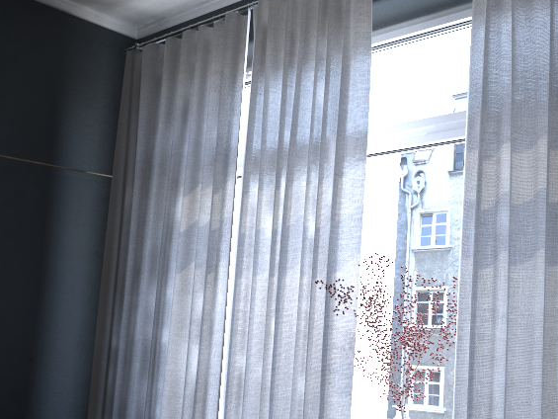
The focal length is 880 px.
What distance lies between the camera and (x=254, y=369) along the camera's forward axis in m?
3.38

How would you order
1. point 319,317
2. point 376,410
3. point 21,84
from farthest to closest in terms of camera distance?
point 21,84
point 376,410
point 319,317

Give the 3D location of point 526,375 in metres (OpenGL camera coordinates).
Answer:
(0.73, -0.49, -2.57)

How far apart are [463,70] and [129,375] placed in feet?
6.62

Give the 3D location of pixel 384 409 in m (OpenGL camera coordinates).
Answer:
(0.42, -0.79, -3.42)

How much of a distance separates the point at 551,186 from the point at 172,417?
1.96 meters

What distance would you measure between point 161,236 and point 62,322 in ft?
2.38

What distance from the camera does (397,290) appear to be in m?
3.48

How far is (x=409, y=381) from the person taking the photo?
11.0 feet

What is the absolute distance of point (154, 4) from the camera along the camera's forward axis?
14.6 feet

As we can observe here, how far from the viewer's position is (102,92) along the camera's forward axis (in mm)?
4603

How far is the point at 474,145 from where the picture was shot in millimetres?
2873

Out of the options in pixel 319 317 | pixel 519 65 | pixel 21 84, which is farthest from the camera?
pixel 21 84

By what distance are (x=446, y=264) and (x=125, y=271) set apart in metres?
1.65

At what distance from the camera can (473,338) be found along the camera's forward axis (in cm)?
269

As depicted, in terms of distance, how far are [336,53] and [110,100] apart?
166cm

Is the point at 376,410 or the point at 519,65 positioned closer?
the point at 519,65

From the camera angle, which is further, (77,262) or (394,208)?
(77,262)

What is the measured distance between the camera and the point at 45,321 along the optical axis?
4.26 m

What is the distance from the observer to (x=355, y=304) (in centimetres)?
314

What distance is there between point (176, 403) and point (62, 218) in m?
1.19

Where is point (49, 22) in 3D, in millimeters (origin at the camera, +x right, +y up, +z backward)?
(-1145, 934, -4420)

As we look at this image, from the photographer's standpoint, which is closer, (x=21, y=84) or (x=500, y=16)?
(x=500, y=16)
